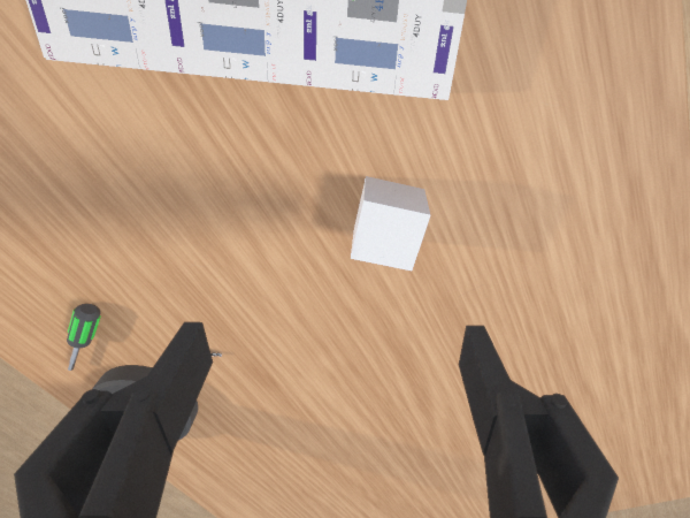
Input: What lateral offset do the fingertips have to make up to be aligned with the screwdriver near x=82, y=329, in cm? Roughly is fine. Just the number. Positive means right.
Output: -20
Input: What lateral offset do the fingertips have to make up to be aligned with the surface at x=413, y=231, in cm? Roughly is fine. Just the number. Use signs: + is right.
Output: +4
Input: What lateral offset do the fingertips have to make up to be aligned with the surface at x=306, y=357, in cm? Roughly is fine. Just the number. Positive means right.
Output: -4
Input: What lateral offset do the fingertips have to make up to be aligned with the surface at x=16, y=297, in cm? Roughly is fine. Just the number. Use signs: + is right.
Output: -26
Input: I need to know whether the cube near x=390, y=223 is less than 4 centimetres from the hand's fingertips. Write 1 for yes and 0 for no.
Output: 0
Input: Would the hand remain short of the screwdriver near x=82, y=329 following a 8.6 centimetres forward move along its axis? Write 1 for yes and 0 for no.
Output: 1
